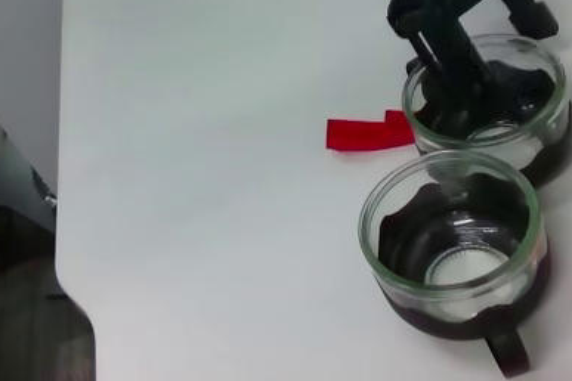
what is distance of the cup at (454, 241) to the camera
Around 418 millimeters.
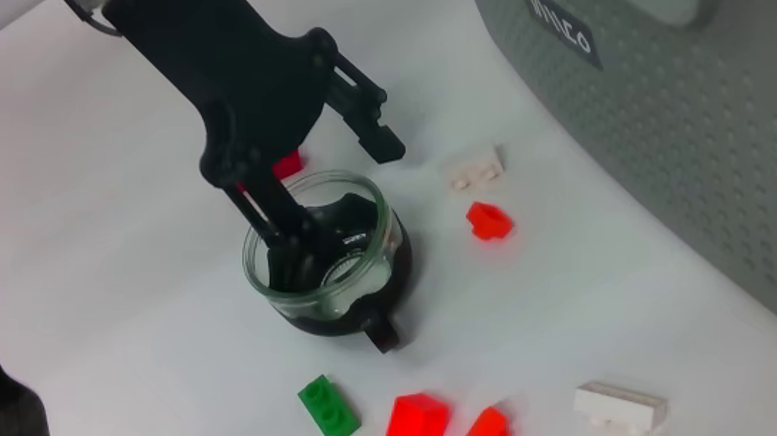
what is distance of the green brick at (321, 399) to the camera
Around 403 millimeters.
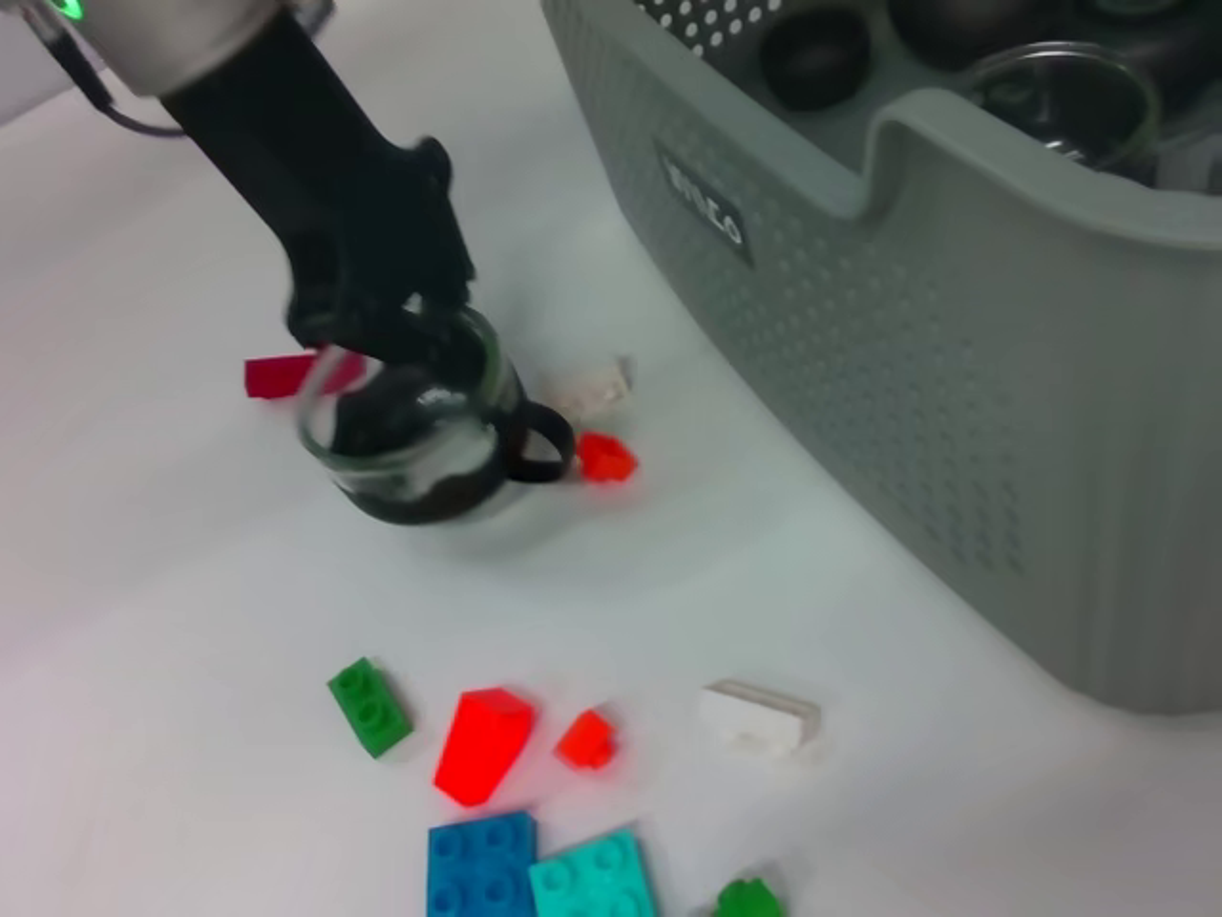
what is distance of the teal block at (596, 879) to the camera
Around 327 millimeters.
